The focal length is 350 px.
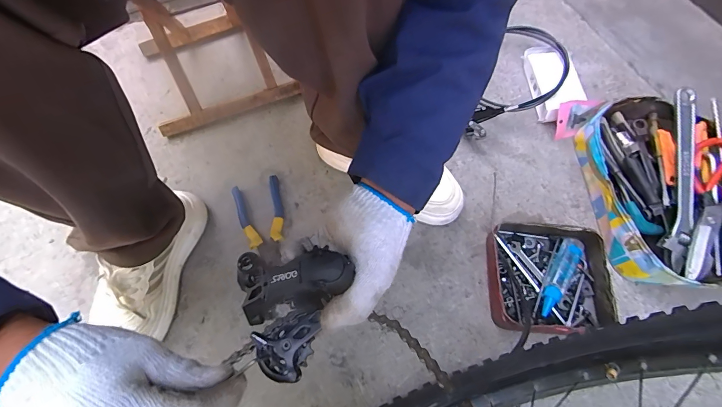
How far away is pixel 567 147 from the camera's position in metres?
0.64

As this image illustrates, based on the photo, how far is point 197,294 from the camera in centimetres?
57.4

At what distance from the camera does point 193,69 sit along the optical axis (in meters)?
0.77

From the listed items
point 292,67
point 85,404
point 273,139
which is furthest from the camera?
point 273,139

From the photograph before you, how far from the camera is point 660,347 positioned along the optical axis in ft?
1.10

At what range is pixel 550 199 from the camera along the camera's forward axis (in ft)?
1.98

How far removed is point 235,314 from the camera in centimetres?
54.8

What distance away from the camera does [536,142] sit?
650 mm

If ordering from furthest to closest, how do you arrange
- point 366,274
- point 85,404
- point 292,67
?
point 292,67, point 366,274, point 85,404

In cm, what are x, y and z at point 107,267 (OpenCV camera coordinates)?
(-33.9, 8.6, 47.1)

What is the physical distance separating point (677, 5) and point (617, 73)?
29.8 cm

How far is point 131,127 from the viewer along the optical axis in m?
0.34

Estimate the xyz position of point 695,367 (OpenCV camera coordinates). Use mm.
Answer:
(291, 142, 305)

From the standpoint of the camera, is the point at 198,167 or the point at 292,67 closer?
the point at 292,67

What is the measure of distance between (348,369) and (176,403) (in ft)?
1.06

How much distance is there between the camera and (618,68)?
717mm

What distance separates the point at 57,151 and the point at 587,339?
0.54m

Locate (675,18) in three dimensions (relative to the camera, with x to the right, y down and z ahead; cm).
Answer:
(72.6, -42.7, 81.0)

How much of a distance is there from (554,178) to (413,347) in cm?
48.4

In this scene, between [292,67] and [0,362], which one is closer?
[0,362]

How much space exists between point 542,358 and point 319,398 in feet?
0.99

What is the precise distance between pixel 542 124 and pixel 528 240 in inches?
9.32

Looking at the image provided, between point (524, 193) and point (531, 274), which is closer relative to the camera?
point (531, 274)
